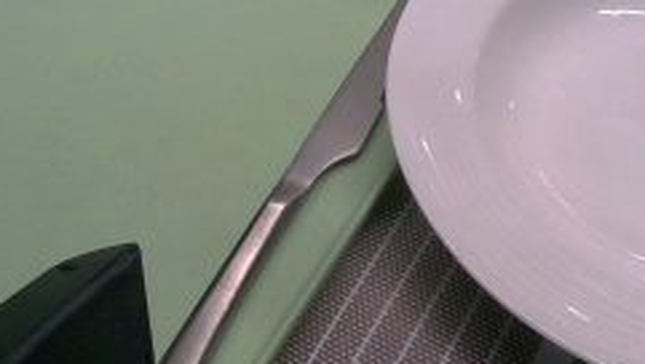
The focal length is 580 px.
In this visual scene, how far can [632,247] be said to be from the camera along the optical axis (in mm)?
184

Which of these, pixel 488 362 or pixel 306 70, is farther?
pixel 306 70

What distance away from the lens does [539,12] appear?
228 millimetres

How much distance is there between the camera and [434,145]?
0.189 m

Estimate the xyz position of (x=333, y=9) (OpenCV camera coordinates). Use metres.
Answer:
(0.006, -0.077, 0.269)

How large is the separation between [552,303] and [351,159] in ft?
0.316

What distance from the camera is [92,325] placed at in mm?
76

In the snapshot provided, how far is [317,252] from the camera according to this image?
20.7cm

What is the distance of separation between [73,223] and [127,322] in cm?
15.8

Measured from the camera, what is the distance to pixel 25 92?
0.881 ft

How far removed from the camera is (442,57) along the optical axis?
0.208 m

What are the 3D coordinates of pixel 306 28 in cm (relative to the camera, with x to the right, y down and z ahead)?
(-0.6, -6.8, 26.5)

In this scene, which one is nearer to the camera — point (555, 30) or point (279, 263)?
point (279, 263)

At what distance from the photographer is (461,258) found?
16.5 centimetres

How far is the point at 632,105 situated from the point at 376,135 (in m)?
0.098

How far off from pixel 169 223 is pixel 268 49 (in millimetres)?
89

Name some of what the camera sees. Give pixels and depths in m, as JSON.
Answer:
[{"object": "knife", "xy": [242, 266], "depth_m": 0.206}]

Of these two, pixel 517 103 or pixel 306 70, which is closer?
pixel 517 103
